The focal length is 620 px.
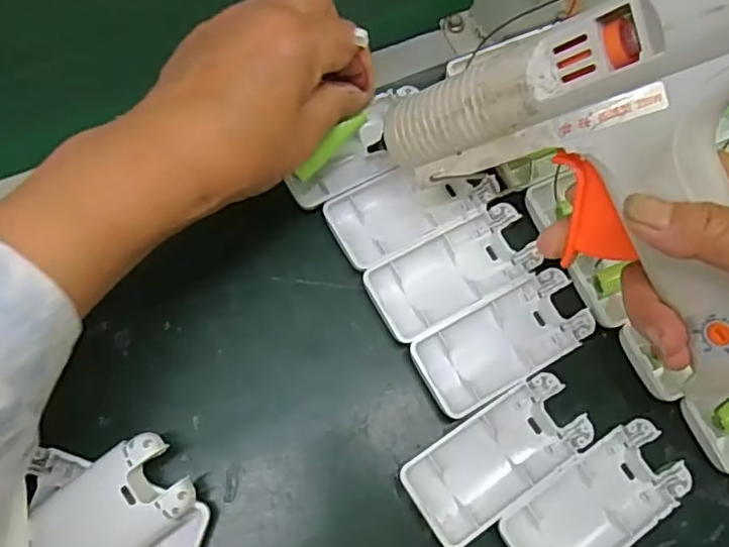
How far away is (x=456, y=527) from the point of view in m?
0.30

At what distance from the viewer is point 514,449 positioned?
1.051 feet

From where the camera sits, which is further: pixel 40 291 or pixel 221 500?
pixel 221 500

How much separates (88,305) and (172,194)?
0.166 feet

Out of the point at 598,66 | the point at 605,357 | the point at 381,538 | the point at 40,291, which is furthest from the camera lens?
the point at 605,357

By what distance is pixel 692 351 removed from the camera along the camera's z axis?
25.4 cm

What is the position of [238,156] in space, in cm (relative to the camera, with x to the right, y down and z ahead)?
(-5.0, -4.7, 24.9)

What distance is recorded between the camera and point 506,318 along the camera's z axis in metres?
0.34

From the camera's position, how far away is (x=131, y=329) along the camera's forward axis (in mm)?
330

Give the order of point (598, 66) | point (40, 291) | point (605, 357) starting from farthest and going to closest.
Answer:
point (605, 357) → point (598, 66) → point (40, 291)

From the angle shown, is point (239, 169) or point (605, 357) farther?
point (605, 357)

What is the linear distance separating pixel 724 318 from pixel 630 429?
0.316ft

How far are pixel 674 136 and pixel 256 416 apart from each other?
0.749ft

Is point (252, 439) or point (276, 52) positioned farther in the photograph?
point (252, 439)

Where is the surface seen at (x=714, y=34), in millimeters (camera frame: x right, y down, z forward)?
(118, -80, 210)

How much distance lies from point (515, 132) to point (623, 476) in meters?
0.18

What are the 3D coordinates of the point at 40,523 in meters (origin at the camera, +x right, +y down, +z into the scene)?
(-0.141, 0.109, 0.272)

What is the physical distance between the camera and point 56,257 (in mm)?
209

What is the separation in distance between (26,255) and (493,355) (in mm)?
226

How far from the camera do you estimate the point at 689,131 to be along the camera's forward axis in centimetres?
23.1

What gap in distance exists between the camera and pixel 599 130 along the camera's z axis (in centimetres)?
25.0

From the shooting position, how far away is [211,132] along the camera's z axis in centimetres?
23.9

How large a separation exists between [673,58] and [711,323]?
0.10 meters
